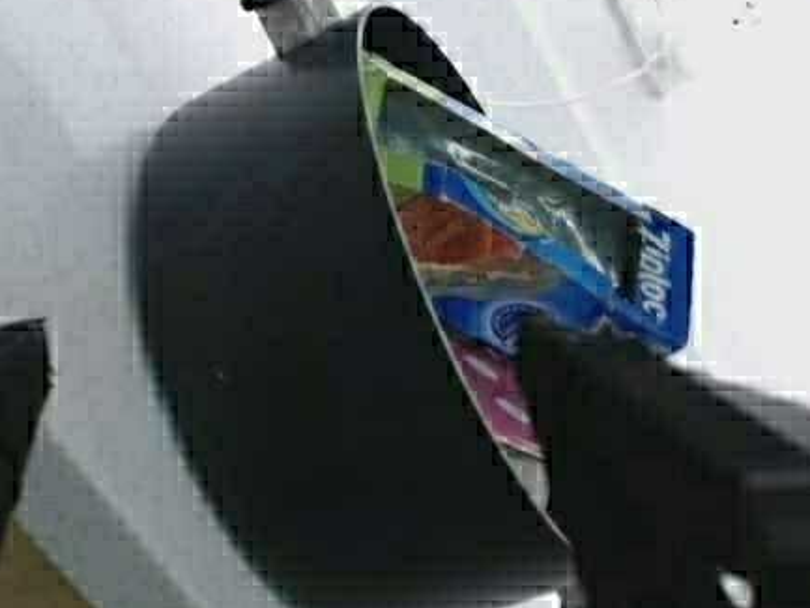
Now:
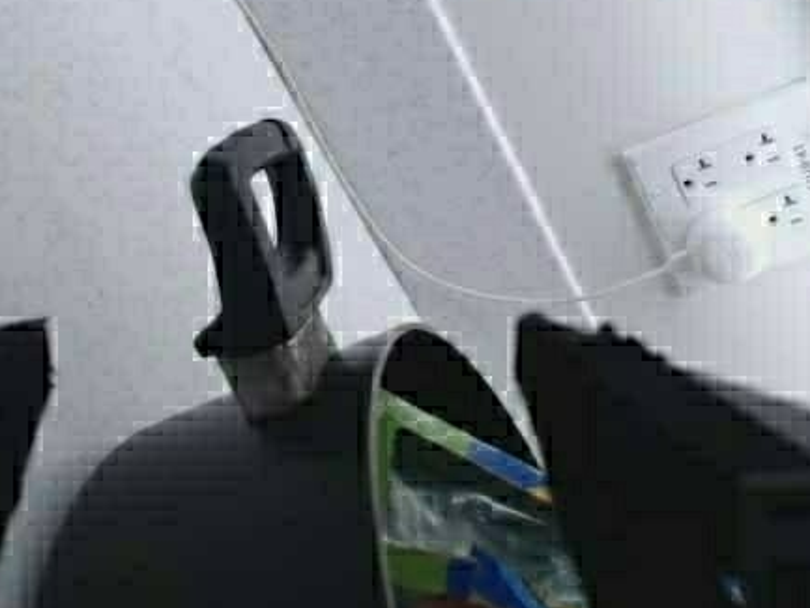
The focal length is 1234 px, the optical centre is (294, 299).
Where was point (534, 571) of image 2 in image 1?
[489, 187]
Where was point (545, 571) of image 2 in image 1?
[498, 189]
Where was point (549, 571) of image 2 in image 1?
[502, 190]
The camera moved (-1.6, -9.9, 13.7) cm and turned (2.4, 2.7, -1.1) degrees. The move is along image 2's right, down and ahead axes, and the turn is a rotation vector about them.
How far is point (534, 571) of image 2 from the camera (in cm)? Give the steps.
In image 1: (489, 187)
Lens distortion: small
Corrected for the turn = (489, 187) rotated by (-2.4, -2.7, 1.1) degrees = (431, 243)
Parallax in y = 243 − 571 = -328 px
Pixels from centre = 243 − 299 = -56 px
Depth = (focal length × move down − pixels from centre × move ahead) / parallax = (1234 × (-9.9) − (-56) × 13.7) / (-328) = (-12216.6 − (-767.2)) / (-328) = -11449.4 / (-328) = 34.9 cm
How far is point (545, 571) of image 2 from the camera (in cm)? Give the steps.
In image 1: (498, 189)
Lens distortion: small
Corrected for the turn = (498, 189) rotated by (-2.4, -2.7, 1.1) degrees = (440, 245)
Parallax in y = 245 − 571 = -326 px
Pixels from centre = 245 − 299 = -54 px
Depth = (focal length × move down − pixels from centre × move ahead) / parallax = (1234 × (-9.9) − (-54) × 13.7) / (-326) = (-12216.6 − (-739.8)) / (-326) = -11476.8 / (-326) = 35.2 cm
